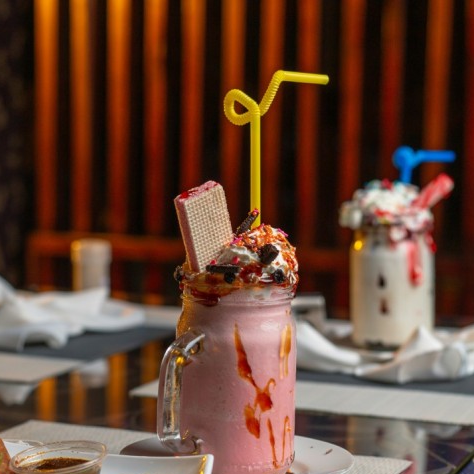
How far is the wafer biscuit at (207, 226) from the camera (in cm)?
96.8
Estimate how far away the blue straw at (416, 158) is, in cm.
168.6
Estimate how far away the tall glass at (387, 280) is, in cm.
167.3
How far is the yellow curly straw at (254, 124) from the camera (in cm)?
99.5
